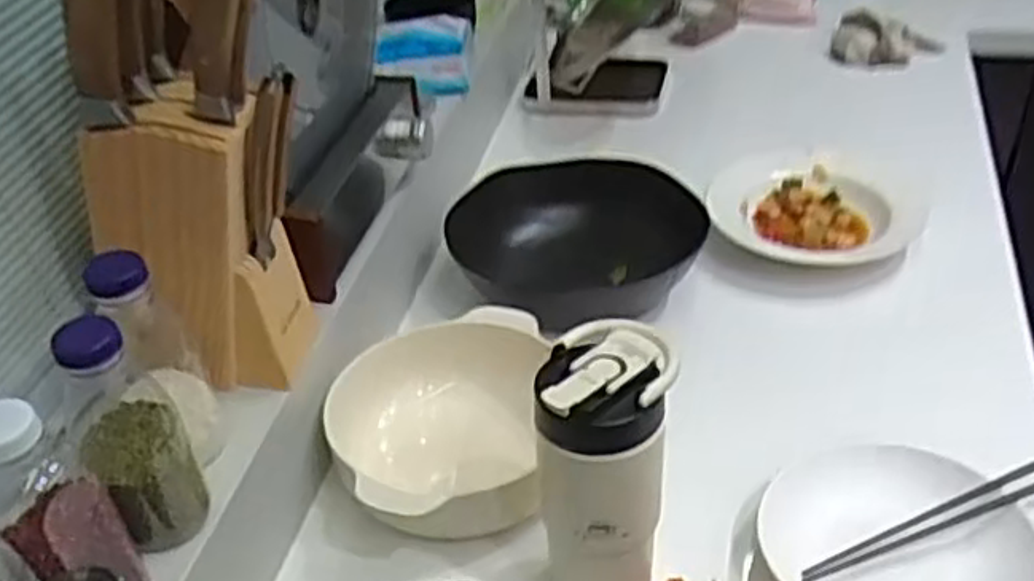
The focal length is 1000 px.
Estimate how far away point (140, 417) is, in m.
0.615
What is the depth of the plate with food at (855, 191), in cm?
108.1
